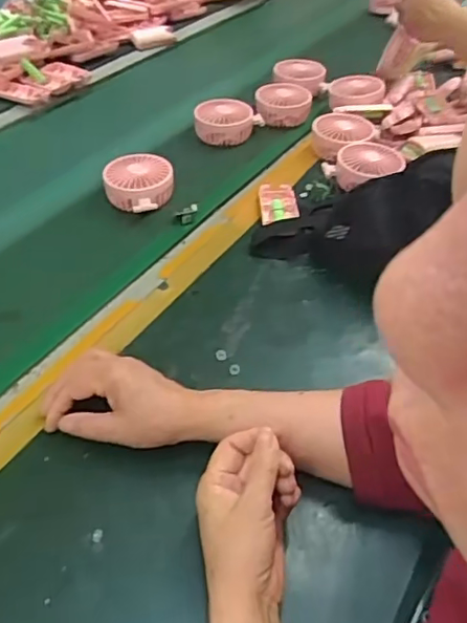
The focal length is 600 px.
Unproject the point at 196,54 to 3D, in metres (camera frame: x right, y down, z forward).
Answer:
(-0.072, -0.497, 1.149)

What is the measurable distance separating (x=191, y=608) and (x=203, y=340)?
24.9cm

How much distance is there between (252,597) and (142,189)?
50.0 cm

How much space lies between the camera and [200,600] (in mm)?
447

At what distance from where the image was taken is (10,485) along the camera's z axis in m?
0.50

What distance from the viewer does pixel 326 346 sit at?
613mm

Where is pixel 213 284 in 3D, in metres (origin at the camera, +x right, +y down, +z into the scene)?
(-0.022, -0.030, 0.665)

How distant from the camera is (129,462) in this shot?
515 mm

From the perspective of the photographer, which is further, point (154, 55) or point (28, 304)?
point (154, 55)

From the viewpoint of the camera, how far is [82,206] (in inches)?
31.89

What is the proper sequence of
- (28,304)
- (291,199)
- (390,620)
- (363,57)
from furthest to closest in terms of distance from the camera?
1. (363,57)
2. (291,199)
3. (28,304)
4. (390,620)

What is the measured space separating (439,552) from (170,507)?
0.21 metres

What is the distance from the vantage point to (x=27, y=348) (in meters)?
0.62

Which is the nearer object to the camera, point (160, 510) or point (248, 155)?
point (160, 510)

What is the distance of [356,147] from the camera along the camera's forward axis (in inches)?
31.48

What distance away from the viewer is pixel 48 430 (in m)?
0.53

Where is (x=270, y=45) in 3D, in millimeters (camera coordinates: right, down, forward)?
(75, -539, 1202)

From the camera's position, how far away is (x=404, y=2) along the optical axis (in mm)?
907

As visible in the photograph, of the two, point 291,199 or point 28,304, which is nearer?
point 28,304

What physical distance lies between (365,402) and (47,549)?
0.27 metres

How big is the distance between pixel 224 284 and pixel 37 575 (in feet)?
1.10

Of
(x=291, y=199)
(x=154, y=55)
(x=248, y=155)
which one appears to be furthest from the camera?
(x=154, y=55)

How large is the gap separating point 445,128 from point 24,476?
2.359ft
